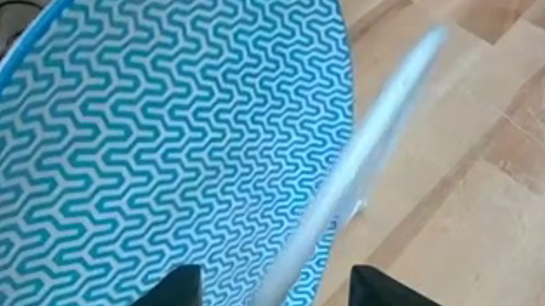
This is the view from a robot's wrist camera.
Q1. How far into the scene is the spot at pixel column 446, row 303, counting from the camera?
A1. 31.6 cm

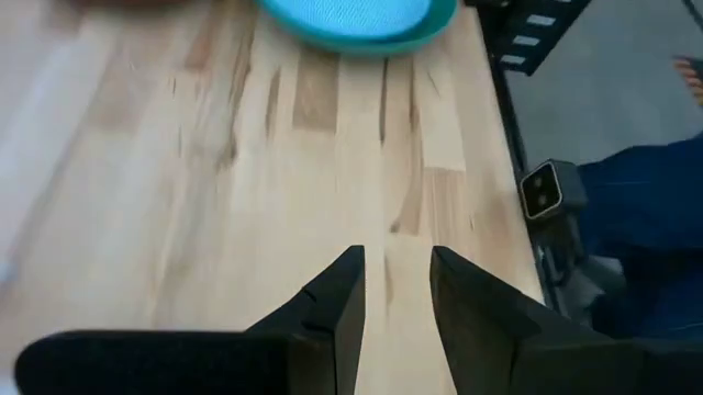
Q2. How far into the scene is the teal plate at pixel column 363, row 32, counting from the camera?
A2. 39.7 cm

